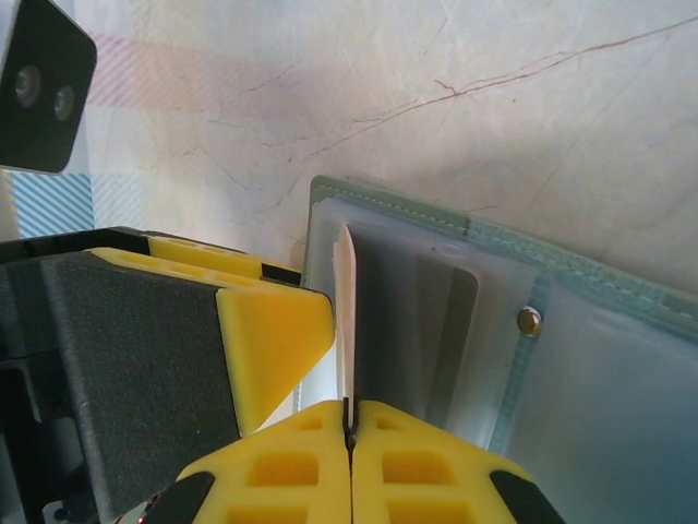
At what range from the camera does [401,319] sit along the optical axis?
0.387ft

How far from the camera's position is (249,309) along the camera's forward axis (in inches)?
3.88

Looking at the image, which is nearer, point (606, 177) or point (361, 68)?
point (606, 177)

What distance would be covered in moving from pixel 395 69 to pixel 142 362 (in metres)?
0.10

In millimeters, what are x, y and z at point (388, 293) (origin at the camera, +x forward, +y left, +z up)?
(120, -13, -8)

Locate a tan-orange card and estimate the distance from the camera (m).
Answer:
(346, 317), 0.118 m

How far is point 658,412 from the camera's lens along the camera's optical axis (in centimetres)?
7.6

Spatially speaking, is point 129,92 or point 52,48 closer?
point 52,48

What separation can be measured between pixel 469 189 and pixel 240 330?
0.06 metres

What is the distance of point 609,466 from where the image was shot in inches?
3.26

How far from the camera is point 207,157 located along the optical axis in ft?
0.73

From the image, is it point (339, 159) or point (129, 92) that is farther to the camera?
point (129, 92)

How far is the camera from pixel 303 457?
7.0 cm

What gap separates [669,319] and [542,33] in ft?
0.19

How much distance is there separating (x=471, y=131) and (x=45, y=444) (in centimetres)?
12.2

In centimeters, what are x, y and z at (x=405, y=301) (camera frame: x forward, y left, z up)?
(11.6, -1.7, -1.0)

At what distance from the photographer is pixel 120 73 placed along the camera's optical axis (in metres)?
0.35

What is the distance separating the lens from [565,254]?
0.09 metres
